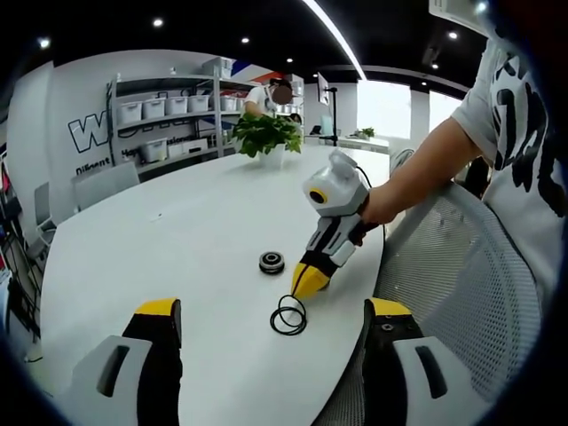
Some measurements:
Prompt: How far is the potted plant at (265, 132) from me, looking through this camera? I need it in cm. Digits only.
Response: 86

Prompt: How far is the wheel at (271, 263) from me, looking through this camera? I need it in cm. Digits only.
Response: 30

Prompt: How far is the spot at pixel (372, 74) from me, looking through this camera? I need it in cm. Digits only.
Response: 372

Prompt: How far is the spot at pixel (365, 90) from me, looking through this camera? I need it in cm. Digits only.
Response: 417

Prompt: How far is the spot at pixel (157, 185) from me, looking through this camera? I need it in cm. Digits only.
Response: 82

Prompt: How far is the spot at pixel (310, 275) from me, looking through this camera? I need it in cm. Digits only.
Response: 22

